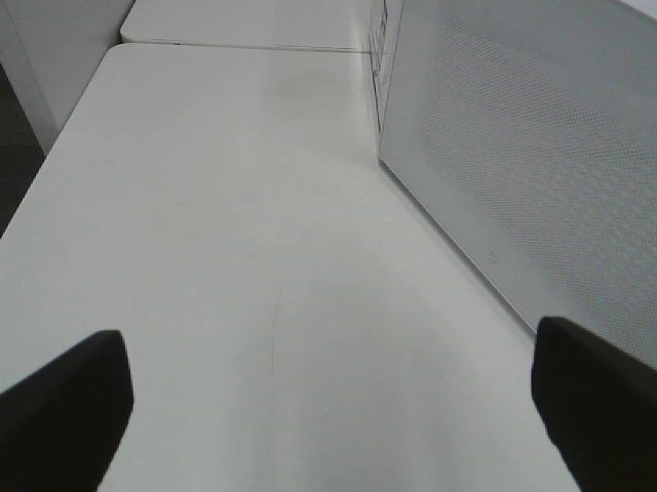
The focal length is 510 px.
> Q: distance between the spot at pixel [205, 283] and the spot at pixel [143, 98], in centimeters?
about 28.3 cm
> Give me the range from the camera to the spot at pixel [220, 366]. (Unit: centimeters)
about 37.5 cm
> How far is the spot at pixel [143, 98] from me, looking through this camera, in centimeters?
about 59.4 cm
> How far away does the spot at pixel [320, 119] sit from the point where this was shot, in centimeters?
about 58.7 cm
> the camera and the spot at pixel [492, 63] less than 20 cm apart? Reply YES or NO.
NO
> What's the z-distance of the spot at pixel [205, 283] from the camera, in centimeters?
about 42.4 cm
